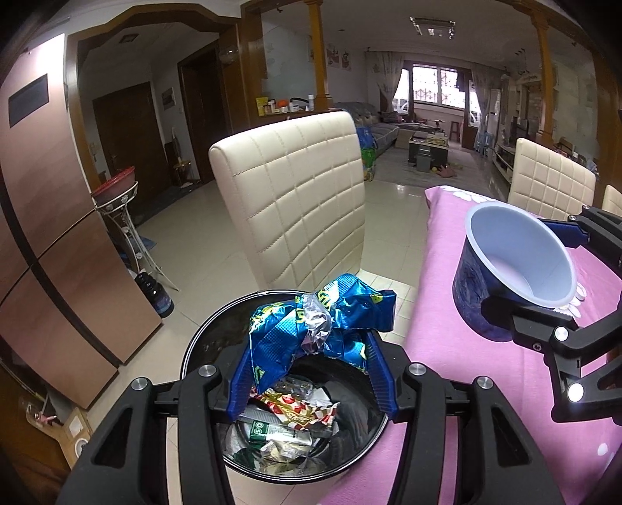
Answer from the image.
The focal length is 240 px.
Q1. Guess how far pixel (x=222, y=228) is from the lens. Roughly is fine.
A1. Pixel (x=222, y=228) sits 2.1 m from the camera.

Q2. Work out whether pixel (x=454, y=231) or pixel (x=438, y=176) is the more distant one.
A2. Checking pixel (x=454, y=231) against pixel (x=438, y=176), the farther from the camera turns out to be pixel (x=438, y=176).

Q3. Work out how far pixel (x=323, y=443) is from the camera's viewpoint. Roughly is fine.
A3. The z-distance from the camera to pixel (x=323, y=443) is 0.3 m.

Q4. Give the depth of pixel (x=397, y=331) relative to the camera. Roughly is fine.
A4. The z-distance from the camera to pixel (x=397, y=331) is 0.6 m.

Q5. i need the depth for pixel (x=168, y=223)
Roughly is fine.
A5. From the lens, pixel (x=168, y=223) is about 2.4 m away.

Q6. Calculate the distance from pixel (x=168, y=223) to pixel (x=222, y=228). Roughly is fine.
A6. The real-world distance between pixel (x=168, y=223) and pixel (x=222, y=228) is approximately 0.9 m.

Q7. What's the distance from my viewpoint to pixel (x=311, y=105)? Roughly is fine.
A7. Pixel (x=311, y=105) appears at a camera distance of 1.9 m.

